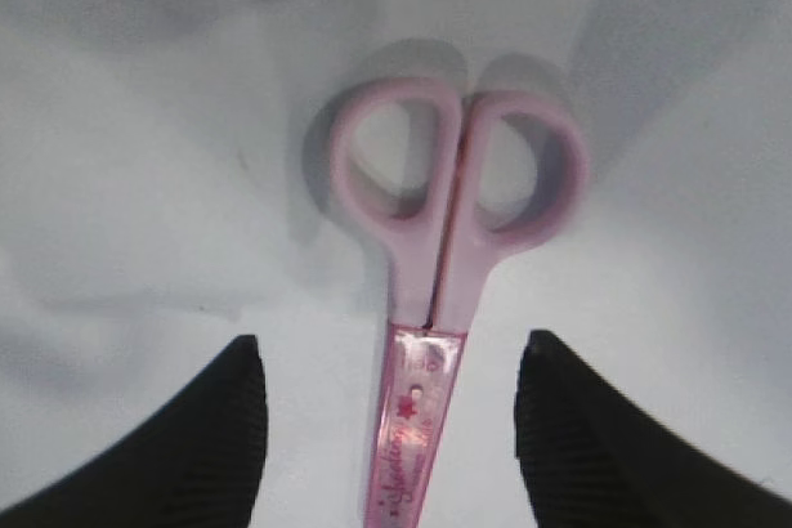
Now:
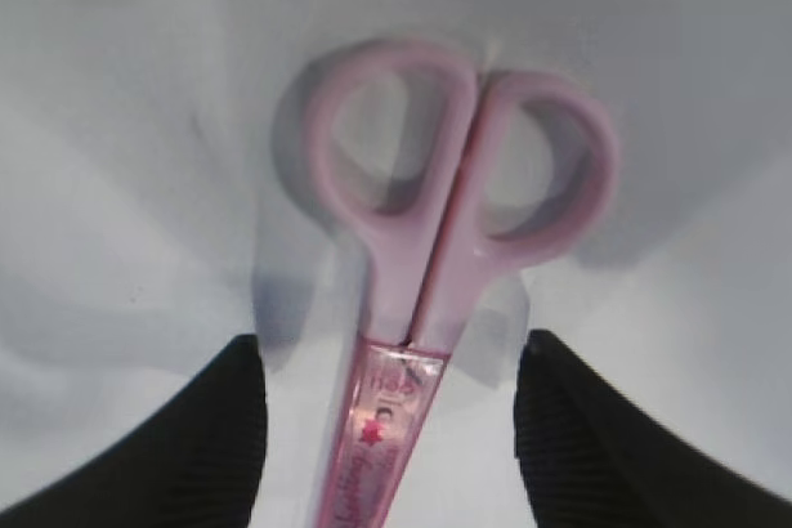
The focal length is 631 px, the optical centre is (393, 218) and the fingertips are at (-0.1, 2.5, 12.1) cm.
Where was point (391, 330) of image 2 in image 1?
[414, 316]
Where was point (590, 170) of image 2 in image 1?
[566, 167]
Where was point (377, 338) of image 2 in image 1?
[404, 323]
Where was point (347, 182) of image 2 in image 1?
[365, 194]
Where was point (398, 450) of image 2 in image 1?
[431, 421]
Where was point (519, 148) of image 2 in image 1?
[504, 154]
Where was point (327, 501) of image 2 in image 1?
[375, 472]
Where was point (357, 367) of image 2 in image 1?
[389, 350]
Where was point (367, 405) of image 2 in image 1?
[400, 383]
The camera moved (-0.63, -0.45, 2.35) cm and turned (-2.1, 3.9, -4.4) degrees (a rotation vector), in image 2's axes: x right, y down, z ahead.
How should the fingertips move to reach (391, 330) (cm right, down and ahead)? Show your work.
Match in image 1: (414, 316)
Lens distortion: small
With the camera's turn undone = (414, 316) rotated by (2.1, -3.9, 4.4) degrees = (364, 292)
Shift in y = 292 - 330 = -38 px
Pixels from centre = 292 - 218 = 74 px
Depth = (focal length * move down - pixels from centre * move ahead) / shift = (631 * (-0.45) - 74 * 2.35) / (-38) = (-283.95 - 173.9) / (-38) = -457.85 / (-38) = 12.0 cm
Right of the camera = (x - centre x) * depth / focal length = (391 - 393) * 12.0 / 631 = 0.0 cm
Down from the camera = (y - centre y) * depth / focal length = (330 - 218) * 12.0 / 631 = 2.1 cm
From the fingertips = (right, down, depth) - fingertips = (0.0, 2.1, 12.0) - (-0.1, 2.5, 12.1) = (0.1, -0.4, -0.1) cm
Between the fingers? yes
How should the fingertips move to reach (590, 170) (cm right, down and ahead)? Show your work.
Match in image 1: (566, 167)
Lens distortion: small
With the camera's turn undone = (566, 167) rotated by (2.1, -3.9, 4.4) degrees = (525, 156)
Shift in x = 525 - 590 = -65 px
Pixels from centre = 525 - 393 = 132 px
Depth = (focal length * move right - pixels from centre * move ahead) / shift = (631 * (-0.63) - 132 * 2.35) / (-65) = (-397.53 - 310.2) / (-65) = -707.73 / (-65) = 10.9 cm
Right of the camera = (x - centre x) * depth / focal length = (590 - 393) * 10.9 / 631 = 3.4 cm
Down from the camera = (y - centre y) * depth / focal length = (170 - 218) * 10.9 / 631 = -0.8 cm
From the fingertips = (right, down, depth) - fingertips = (3.4, -0.8, 10.9) - (-0.1, 2.5, 12.1) = (3.5, -3.3, -1.2) cm
Between the fingers? no
